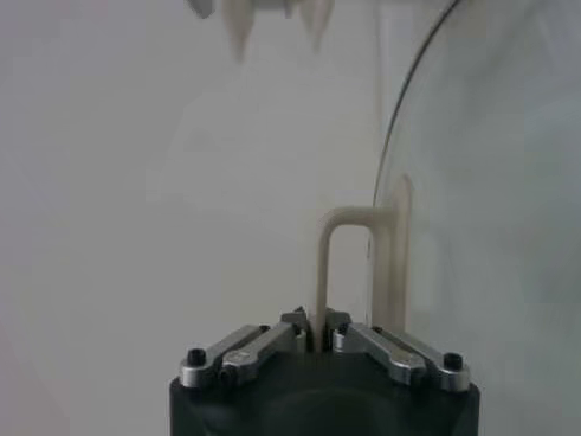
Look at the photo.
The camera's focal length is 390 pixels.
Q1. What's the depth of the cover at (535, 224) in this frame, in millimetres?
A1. 243 millimetres

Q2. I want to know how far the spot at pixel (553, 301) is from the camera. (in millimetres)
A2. 231 millimetres

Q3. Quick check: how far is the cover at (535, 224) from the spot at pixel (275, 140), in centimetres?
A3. 40.6 centimetres

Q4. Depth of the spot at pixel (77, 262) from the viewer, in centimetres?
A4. 60.1 centimetres

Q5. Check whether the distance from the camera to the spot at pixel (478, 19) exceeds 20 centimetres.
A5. yes

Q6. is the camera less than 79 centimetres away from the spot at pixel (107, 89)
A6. yes

